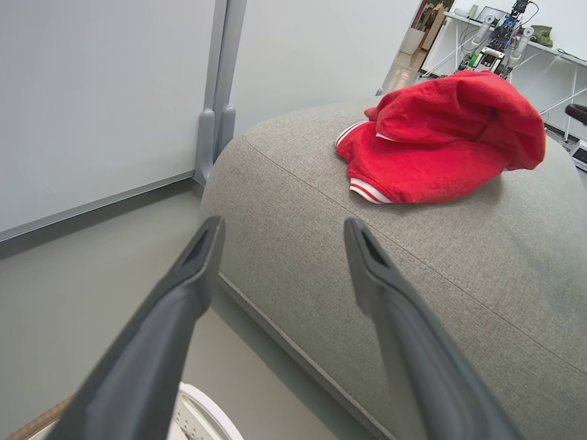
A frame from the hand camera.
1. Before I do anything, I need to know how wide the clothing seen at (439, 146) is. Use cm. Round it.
Roughly 13 centimetres.
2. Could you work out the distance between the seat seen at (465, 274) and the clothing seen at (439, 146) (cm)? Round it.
Roughly 14 centimetres.
